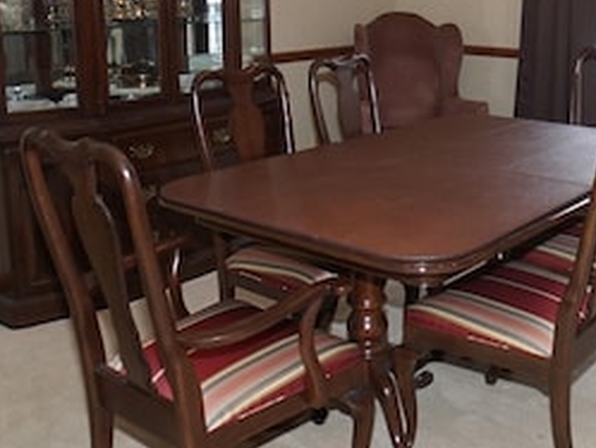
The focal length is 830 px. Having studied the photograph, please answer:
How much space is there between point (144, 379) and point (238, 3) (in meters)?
2.44

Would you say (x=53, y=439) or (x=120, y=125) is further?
(x=120, y=125)

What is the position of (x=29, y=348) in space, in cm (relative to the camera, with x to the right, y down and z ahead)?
(-93, 43, 331)

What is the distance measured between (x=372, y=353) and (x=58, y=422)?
44.9 inches

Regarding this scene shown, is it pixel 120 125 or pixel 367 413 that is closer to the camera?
pixel 367 413

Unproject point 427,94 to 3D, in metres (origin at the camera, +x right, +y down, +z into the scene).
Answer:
(0.75, -0.75, 4.79)

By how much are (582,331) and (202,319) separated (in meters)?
0.97

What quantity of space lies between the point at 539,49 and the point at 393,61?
860 millimetres

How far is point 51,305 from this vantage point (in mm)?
3507

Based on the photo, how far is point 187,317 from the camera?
7.63 feet

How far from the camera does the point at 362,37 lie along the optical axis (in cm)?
471

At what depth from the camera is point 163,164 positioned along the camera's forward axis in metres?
3.70

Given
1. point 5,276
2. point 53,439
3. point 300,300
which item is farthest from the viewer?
point 5,276

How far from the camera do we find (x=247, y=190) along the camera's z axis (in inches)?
93.6

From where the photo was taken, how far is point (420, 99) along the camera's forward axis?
479 cm

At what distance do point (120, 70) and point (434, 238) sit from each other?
2.13 meters

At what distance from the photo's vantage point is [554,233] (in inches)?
108

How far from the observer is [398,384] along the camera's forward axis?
7.56 feet

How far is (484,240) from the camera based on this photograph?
1884 mm

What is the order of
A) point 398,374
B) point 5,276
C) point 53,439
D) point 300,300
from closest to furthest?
point 300,300 → point 398,374 → point 53,439 → point 5,276

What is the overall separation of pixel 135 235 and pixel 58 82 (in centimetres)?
207

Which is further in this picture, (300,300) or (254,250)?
(254,250)

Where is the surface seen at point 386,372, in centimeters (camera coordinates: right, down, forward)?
(24, 38, 222)
